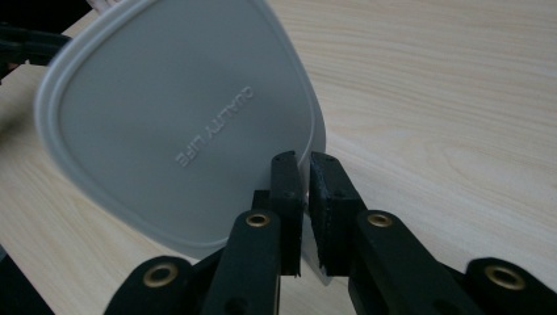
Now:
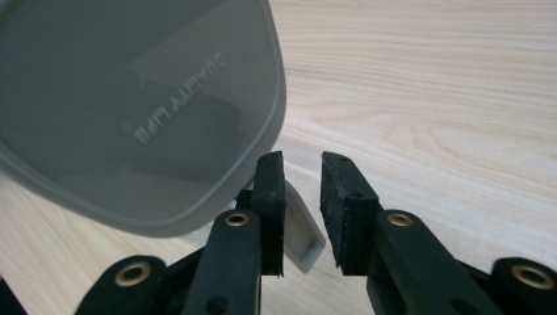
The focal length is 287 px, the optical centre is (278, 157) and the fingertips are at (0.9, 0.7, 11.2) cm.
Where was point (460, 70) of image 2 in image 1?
[475, 90]
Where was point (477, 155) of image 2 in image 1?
[486, 179]
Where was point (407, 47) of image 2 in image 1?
[424, 60]
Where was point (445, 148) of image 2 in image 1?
[457, 170]
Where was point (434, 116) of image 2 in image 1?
[447, 135]
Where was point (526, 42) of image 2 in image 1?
[539, 68]
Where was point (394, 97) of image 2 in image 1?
[410, 112]
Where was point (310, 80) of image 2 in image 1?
[327, 86]
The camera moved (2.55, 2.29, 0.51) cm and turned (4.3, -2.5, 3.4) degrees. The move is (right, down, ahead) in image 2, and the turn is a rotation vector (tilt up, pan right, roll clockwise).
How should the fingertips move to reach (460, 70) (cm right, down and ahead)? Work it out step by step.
Match in image 1: (475, 90)
Lens distortion: small
With the camera's turn undone = (475, 90) rotated by (-4.3, 2.5, -3.4) degrees = (487, 99)
Parallax in y = 99 - 70 = 29 px
Pixels from centre = 99 - 157 = -58 px
Depth = (focal length · move down - pixels from centre · move ahead) / parallax = (287 · 2.29 - (-58) · 0.51) / 29 = (657.23 - (-29.58)) / 29 = 686.81 / 29 = 23.7 cm
Right of the camera ≈ 15.2 cm
Down from the camera ≈ -7.3 cm
Offset = (right, down, depth) - fingertips = (15.2, -7.3, 23.7) - (0.9, 0.7, 11.2) = (14.3, -8.0, 12.5) cm
Would the fingertips close on that exact spot? no
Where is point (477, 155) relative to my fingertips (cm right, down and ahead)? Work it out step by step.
Match in image 1: (486, 179)
Lens distortion: small
With the camera's turn undone = (486, 179) rotated by (-4.3, 2.5, -3.4) degrees = (509, 189)
Parallax in y = 189 - 155 = 34 px
Pixels from centre = 189 - 157 = 32 px
Depth = (focal length · move down - pixels from centre · move ahead) / parallax = (287 · 2.29 - 32 · 0.51) / 34 = (657.23 - 16.32) / 34 = 640.91 / 34 = 18.9 cm
Right of the camera ≈ 13.3 cm
Down from the camera ≈ -0.1 cm
Offset = (right, down, depth) - fingertips = (13.3, -0.1, 18.9) - (0.9, 0.7, 11.2) = (12.4, -0.8, 7.7) cm
Would the fingertips close on that exact spot? no
